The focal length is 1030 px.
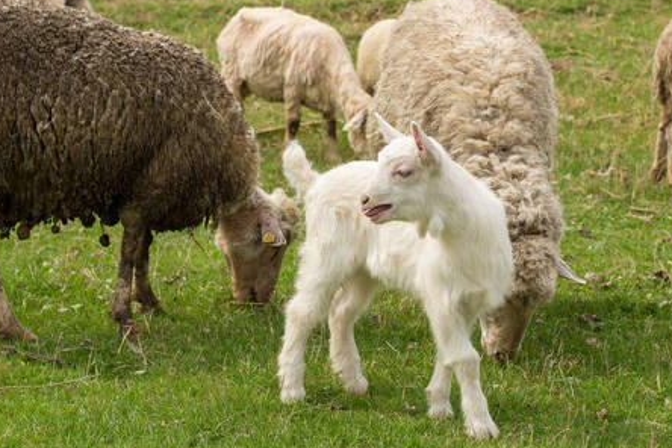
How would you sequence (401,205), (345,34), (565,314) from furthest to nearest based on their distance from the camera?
(345,34) > (565,314) > (401,205)

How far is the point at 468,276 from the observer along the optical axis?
4969 mm

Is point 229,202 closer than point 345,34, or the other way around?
point 229,202

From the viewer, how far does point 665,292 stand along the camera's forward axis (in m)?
7.78

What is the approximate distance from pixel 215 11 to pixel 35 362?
11.5 m

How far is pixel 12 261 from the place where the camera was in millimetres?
8153

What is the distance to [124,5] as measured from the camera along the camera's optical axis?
17.1 metres

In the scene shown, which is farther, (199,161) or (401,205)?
(199,161)

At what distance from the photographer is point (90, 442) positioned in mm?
4864

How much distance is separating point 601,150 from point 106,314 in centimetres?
652

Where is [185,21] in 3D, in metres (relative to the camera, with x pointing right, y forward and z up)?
(-2.39, 16.24, 3.21)

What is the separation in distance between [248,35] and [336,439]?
8.03 meters

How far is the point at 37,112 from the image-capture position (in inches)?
237

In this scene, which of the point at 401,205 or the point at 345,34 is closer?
the point at 401,205

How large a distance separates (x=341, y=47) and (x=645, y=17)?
625 centimetres

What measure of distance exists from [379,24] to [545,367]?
738 cm

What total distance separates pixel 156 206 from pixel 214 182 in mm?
427

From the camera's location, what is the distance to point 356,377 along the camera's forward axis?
5.73 metres

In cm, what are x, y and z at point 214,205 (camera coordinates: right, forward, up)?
(-81, 684, 13)

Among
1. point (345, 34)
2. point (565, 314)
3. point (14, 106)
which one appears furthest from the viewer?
point (345, 34)

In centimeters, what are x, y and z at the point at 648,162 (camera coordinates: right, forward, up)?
(339, 1129, 67)

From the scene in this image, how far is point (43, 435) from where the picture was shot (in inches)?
194

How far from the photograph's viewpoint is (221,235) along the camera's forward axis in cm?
732
